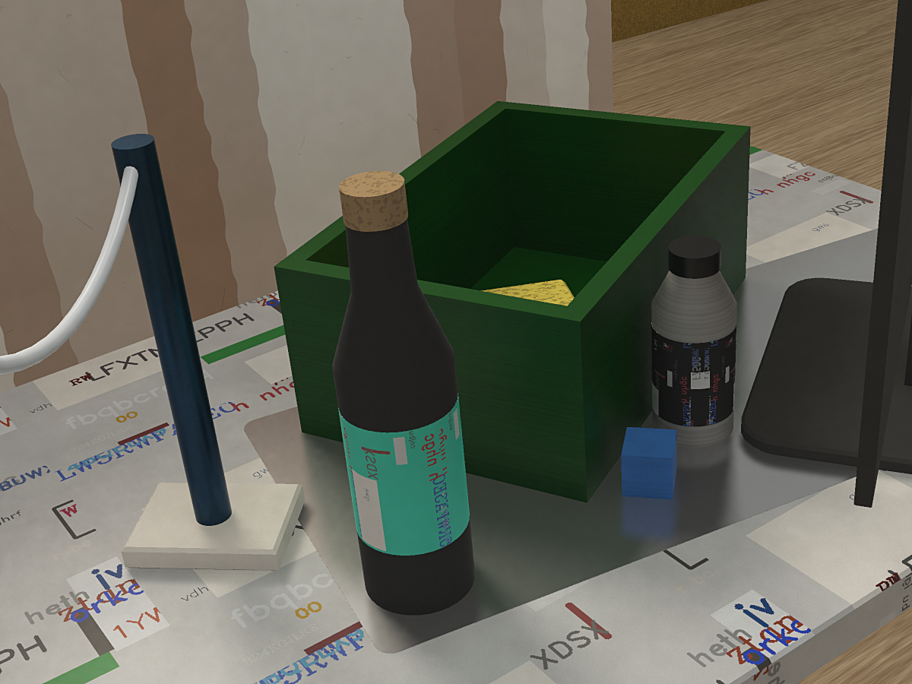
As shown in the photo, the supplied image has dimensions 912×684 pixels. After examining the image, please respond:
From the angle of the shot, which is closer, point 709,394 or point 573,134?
point 709,394

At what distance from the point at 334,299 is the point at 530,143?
0.287 metres

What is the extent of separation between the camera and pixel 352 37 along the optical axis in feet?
3.773

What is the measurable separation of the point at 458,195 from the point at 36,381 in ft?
1.084

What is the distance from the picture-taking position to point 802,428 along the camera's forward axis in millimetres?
778

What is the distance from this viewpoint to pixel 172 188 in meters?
1.103

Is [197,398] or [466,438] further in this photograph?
[466,438]

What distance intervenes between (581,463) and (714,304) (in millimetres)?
119

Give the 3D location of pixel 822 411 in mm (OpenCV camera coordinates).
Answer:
(224, 43, 792)

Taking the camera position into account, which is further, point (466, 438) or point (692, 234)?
point (692, 234)

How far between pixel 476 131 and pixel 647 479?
328 millimetres

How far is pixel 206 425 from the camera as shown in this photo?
27.74 inches

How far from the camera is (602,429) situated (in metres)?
0.749

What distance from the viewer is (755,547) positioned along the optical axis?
2.304 feet

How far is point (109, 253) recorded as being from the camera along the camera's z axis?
1.961 feet

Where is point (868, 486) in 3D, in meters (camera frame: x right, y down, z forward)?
(0.186, 0.065, 0.586)

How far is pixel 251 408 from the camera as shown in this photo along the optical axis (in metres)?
0.869
